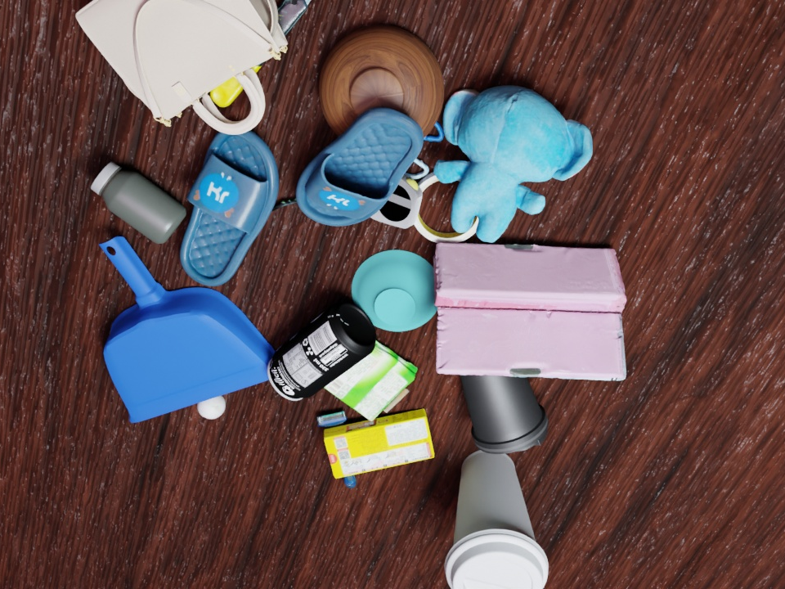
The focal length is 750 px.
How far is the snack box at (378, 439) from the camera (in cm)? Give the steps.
Edges: (327, 455), (430, 432)
Physical span: about 15.5 cm
Span in pixels = sqrt((430 - 327)^2 + (455 - 432)^2) = 106 px
Distance from the camera = focal length * physical span / span in pixels = 750 * 15.5 / 106 = 109.7 cm
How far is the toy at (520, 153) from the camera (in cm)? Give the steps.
Edges: (435, 164), (586, 163)
Physical span: about 17.6 cm
Span in pixels = sqrt((586 - 435)^2 + (164 - 163)^2) = 151 px
Distance from the camera = focal length * physical span / span in pixels = 750 * 17.6 / 151 = 87.4 cm
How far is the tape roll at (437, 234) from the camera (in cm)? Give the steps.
Edges: (434, 174), (434, 242)
Physical span: about 8.5 cm
Span in pixels = 242 - 174 = 68 px
Distance from the camera = focal length * physical span / span in pixels = 750 * 8.5 / 68 = 93.8 cm
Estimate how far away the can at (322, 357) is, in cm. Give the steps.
Edges: (273, 388), (369, 318)
Physical span: about 15.8 cm
Span in pixels = sqrt((369 - 273)^2 + (388 - 318)^2) = 119 px
Distance from the camera = focal length * physical span / span in pixels = 750 * 15.8 / 119 = 99.6 cm
